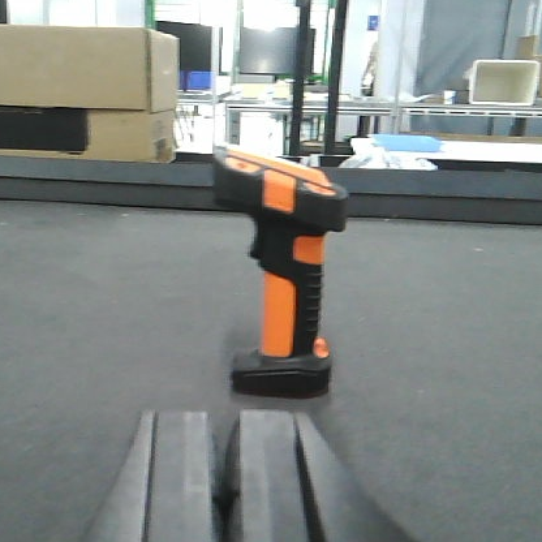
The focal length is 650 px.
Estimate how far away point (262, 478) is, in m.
0.094
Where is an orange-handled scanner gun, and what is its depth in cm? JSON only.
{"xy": [285, 285], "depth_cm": 47.4}
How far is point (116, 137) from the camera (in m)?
1.153
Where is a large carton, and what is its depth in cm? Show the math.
Location: (21, 90)
Edge pixels: (24, 154), (30, 25)
Size in the image = sqrt((30 - 24)**2 + (154 - 25)**2) = 129 px
True size ~ 21.9 cm
Distance = focal length * true size / size in the image = 650 * 21.9 / 129 = 110.3 cm
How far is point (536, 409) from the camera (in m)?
0.483
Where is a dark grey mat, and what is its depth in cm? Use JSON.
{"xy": [1, 383], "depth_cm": 51.3}
